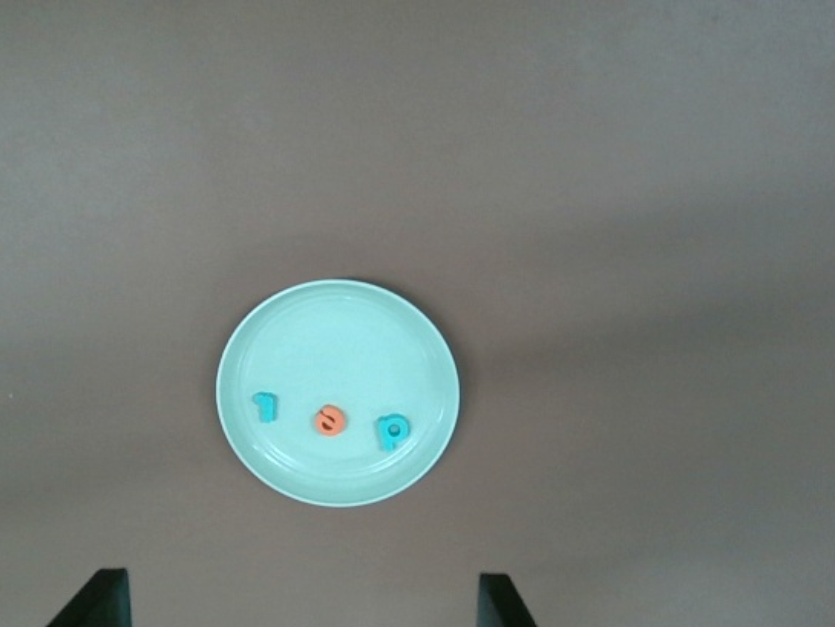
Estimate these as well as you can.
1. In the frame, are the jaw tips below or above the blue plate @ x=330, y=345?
Below
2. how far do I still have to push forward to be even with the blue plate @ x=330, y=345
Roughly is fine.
34 centimetres
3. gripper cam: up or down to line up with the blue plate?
Up
